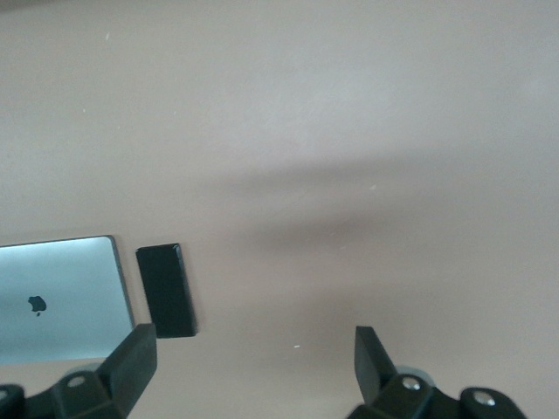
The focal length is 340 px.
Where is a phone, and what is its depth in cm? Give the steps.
Pixel: (167, 291)
Edges: (157, 245), (177, 337)
Apparent span = sqrt((177 - 157)**2 + (337 - 245)**2) = 94 px
Real span ~ 15.9 cm
Distance = focal length * real span / apparent span = 340 * 15.9 / 94 = 57.5 cm
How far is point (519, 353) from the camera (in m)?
0.525
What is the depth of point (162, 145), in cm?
49.9
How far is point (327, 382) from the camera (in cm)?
56.2
